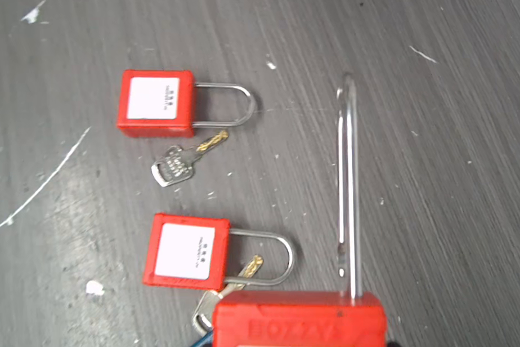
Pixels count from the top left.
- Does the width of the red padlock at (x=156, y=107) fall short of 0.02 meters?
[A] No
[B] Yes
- A
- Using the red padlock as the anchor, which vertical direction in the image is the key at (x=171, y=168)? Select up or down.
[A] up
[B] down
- B
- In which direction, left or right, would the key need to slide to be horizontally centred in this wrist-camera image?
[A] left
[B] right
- B
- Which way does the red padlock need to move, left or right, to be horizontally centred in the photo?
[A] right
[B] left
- A
